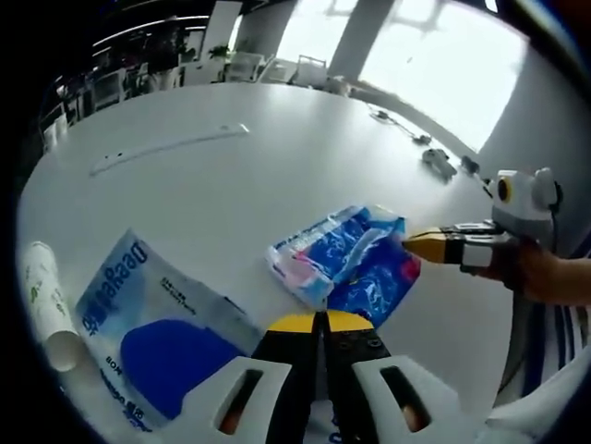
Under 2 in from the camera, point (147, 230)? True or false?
False
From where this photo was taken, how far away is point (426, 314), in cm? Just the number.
16.4
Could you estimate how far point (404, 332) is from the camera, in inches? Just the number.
5.7
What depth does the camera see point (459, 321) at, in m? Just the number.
0.167
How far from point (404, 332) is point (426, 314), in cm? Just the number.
3.8
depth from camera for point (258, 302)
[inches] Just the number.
5.2
